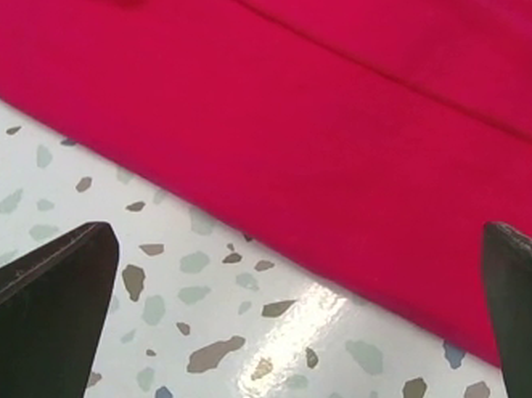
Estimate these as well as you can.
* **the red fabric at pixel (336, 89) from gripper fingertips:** 249 mm
